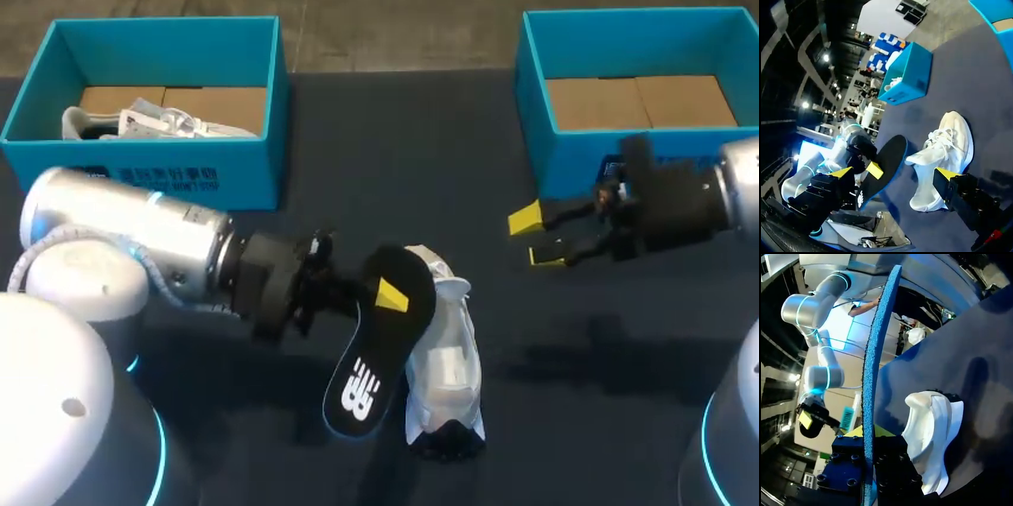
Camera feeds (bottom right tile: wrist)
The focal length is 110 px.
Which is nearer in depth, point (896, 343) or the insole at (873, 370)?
the insole at (873, 370)
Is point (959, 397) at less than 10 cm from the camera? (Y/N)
N
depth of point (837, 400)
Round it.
205 cm
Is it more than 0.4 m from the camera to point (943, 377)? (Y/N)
N
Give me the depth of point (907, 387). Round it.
43 cm
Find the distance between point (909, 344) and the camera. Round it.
214 cm
